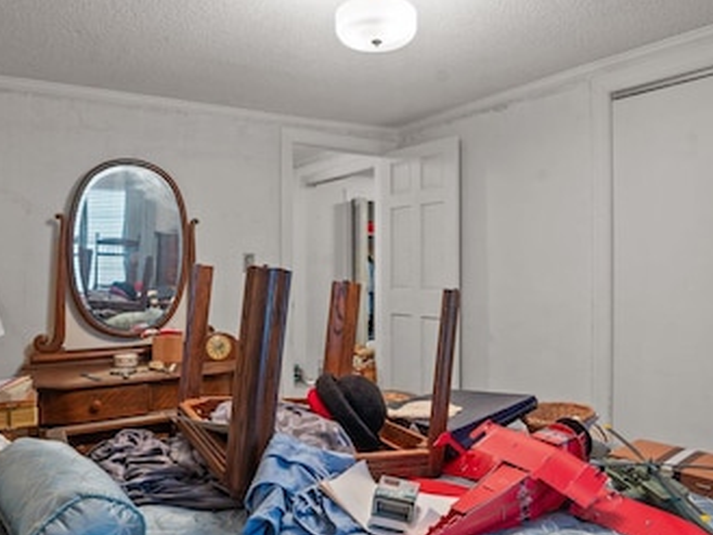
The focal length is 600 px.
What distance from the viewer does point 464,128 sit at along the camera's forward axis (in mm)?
4035

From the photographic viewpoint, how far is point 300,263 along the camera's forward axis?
5054 millimetres

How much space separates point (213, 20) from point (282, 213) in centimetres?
171

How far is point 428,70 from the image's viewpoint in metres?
3.26

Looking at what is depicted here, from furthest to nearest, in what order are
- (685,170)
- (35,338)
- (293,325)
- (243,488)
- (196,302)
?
(293,325)
(35,338)
(685,170)
(196,302)
(243,488)

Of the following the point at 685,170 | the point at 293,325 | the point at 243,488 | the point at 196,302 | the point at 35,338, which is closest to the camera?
the point at 243,488

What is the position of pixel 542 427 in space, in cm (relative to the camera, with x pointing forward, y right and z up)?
(177, 57, -48)

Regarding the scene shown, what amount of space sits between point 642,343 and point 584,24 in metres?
1.59

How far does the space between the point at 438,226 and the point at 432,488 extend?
2.86m

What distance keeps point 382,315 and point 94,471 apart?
3.45m

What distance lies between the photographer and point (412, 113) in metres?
4.19

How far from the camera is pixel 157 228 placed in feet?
12.3

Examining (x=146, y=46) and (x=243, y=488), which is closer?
(x=243, y=488)

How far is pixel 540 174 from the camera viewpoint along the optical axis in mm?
3516

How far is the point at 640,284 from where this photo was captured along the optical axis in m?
3.01

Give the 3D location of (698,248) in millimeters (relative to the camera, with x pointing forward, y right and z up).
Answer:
(2768, 1635, 93)

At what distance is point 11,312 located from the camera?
3434 mm

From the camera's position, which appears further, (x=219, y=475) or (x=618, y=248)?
(x=618, y=248)

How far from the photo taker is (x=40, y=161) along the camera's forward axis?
3.48 metres

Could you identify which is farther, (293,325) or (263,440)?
(293,325)

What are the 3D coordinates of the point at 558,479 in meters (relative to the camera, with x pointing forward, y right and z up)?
(1.29, 0.44, -0.46)

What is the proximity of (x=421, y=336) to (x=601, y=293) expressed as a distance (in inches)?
55.5

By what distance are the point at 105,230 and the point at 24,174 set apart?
0.51m
